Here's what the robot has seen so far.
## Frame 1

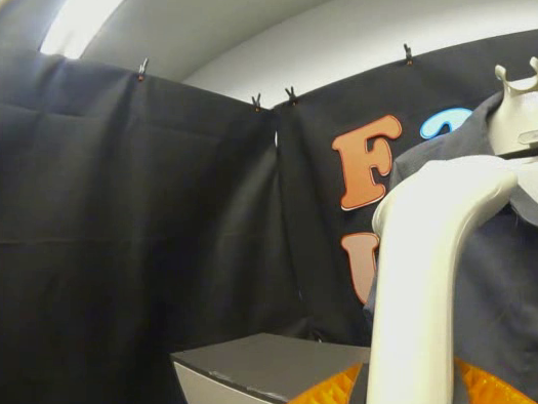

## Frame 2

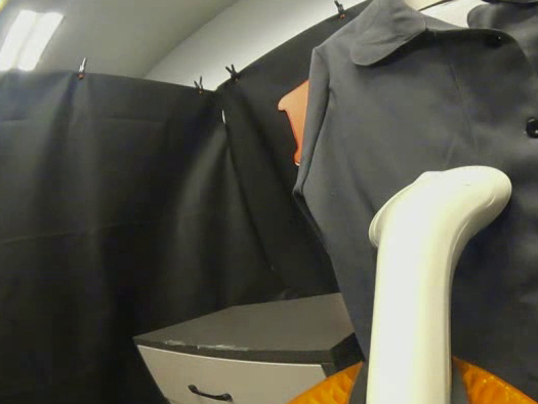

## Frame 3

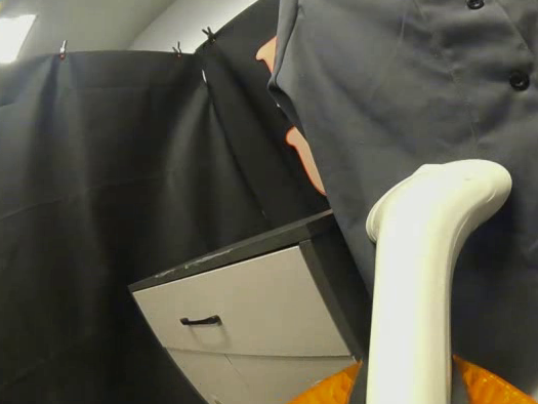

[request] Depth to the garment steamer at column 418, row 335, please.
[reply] 10.2 centimetres
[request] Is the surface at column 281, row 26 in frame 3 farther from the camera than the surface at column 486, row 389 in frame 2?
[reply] yep
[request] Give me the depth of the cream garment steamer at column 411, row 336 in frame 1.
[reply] 10.1 centimetres
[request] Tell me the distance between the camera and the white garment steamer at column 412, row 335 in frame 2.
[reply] 10.2 centimetres
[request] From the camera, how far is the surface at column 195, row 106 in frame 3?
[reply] 140.3 centimetres
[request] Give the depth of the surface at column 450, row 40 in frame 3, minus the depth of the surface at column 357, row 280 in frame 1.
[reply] -97.9 centimetres
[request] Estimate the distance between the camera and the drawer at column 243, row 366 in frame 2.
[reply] 40.0 centimetres
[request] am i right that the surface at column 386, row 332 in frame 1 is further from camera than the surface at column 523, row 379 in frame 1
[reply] nope
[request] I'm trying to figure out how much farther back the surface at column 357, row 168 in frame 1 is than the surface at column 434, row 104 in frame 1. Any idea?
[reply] 21.3 centimetres
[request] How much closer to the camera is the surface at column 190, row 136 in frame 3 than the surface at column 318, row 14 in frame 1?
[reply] 65.3 centimetres
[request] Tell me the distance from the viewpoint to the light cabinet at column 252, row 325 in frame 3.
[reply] 45.5 centimetres
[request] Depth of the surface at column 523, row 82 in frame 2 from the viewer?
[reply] 18.6 centimetres
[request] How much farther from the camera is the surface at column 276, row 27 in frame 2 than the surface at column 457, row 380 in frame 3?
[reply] 165.4 centimetres
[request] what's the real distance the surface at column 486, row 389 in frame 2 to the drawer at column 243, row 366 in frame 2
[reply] 37.8 centimetres
